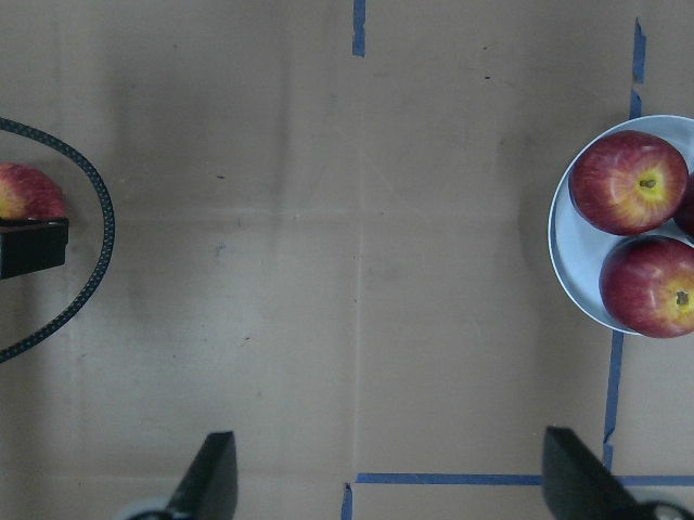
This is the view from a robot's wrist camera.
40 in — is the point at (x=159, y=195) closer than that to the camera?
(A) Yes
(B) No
(A)
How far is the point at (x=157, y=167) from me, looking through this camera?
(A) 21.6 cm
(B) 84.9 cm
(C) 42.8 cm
(C)
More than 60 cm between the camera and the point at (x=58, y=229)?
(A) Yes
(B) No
(B)
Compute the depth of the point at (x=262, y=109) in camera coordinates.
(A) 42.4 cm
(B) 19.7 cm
(A)
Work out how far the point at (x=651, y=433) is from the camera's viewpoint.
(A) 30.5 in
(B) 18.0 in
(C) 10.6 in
(B)
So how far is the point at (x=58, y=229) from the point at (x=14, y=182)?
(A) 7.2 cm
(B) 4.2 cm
(A)
